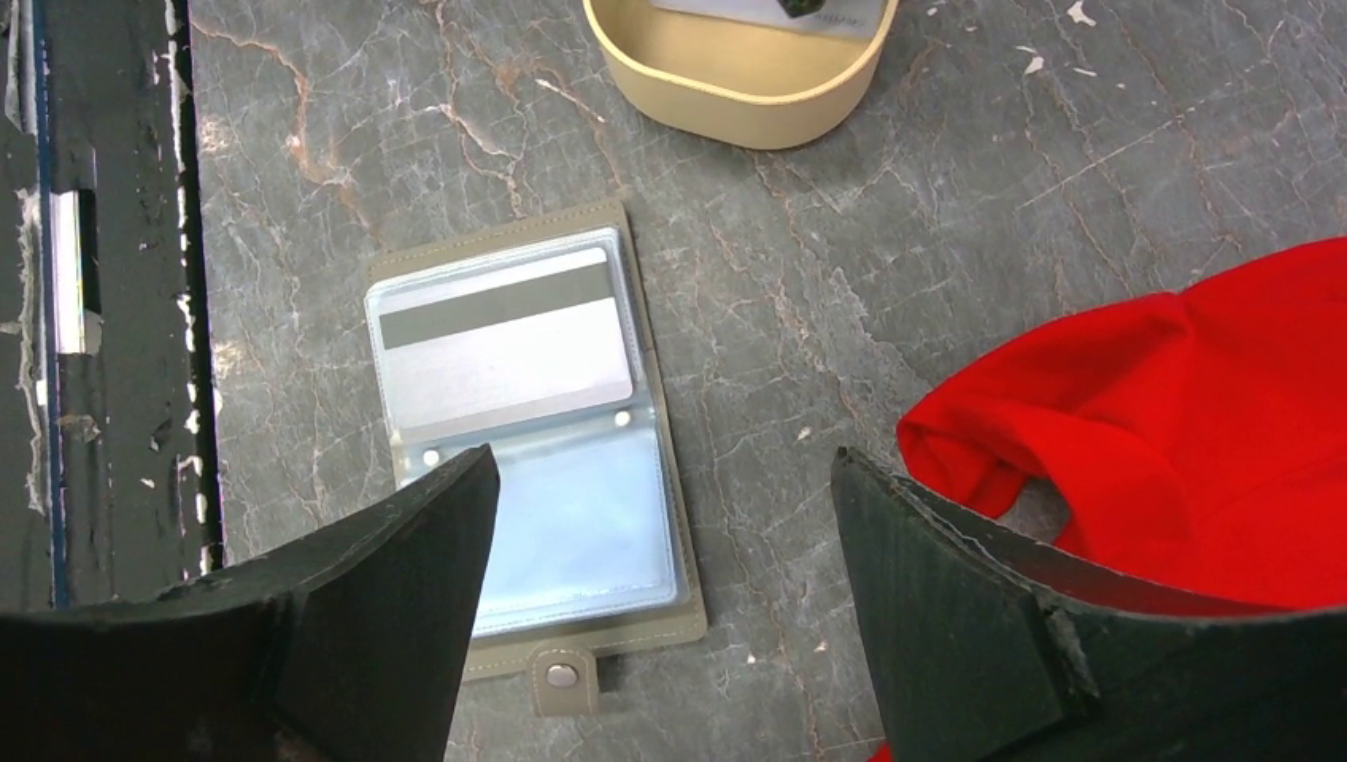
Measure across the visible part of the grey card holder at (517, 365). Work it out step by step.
Physical size ≈ 17.1 cm
Edges: (487, 232), (587, 711)
Apparent size = √((587 - 487)² + (711 - 232)²) = 489 px
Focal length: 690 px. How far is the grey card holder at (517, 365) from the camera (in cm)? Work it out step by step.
Depth = focal length × physical size / apparent size = 690 × 17.1 / 489 = 24.1 cm
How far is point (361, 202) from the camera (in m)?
0.271
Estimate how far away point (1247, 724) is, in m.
0.047
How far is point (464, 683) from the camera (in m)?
0.244
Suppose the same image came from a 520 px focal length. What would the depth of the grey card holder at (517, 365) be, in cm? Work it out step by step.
Depth = focal length × physical size / apparent size = 520 × 17.1 / 489 = 18.2 cm
